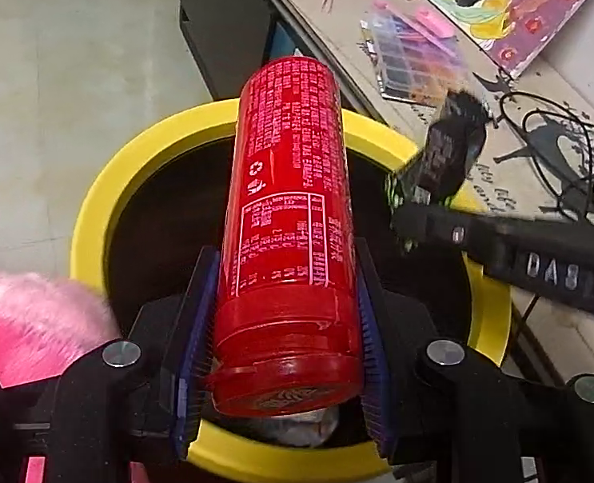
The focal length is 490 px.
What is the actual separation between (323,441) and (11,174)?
80.3 cm

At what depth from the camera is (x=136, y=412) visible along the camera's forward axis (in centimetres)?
7.4

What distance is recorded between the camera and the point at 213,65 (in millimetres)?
997

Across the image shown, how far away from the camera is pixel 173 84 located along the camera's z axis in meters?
1.14

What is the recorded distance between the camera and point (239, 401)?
95 mm

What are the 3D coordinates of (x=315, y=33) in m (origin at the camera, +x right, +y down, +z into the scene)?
(0.026, -0.269, 0.600)

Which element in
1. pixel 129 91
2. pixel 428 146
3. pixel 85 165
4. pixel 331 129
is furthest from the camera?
pixel 129 91

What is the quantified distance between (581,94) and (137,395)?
81.8 cm

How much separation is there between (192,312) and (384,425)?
0.143 feet

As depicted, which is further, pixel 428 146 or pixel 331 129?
pixel 428 146

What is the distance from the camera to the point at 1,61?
3.442 feet

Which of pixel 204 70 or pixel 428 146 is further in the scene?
pixel 204 70

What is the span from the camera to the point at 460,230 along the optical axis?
0.20 meters

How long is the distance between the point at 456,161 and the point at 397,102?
1.173 ft

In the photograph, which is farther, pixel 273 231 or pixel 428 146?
pixel 428 146

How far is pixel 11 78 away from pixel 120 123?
337mm

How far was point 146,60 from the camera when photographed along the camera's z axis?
3.847ft

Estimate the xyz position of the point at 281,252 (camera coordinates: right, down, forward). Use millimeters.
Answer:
(-3, 2, 104)

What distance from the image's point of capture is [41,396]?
0.251 feet

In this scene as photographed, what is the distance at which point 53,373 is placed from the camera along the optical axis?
17.1 cm

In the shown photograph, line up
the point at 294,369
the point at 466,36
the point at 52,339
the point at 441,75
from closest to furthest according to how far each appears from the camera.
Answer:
the point at 294,369, the point at 52,339, the point at 441,75, the point at 466,36

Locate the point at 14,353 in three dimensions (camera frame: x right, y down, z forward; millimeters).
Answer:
(-110, 50, 170)
